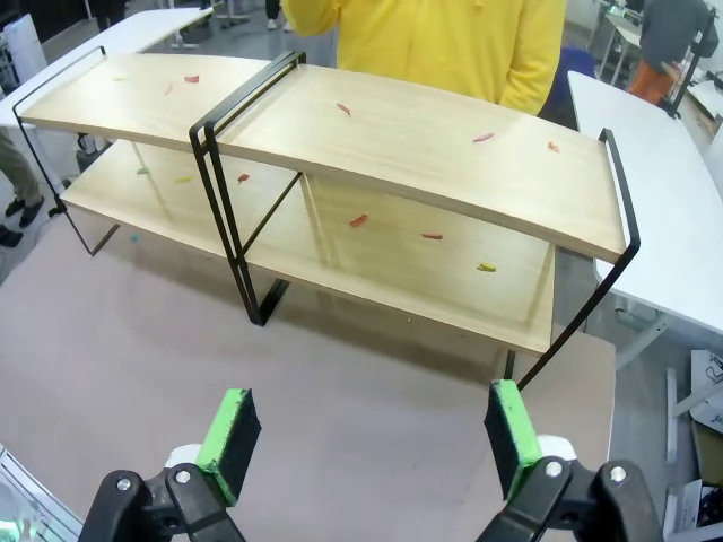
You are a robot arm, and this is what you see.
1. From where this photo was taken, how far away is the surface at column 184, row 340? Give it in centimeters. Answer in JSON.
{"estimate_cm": 61.2}
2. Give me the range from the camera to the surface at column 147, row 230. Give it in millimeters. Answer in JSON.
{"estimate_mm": 538}
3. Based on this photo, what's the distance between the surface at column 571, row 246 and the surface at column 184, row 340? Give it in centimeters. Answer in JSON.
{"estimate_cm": 56.3}
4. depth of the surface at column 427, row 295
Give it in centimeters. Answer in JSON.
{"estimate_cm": 48.7}
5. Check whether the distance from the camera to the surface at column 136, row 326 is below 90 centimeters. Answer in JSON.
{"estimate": true}
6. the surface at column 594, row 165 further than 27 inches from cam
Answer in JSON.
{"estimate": false}
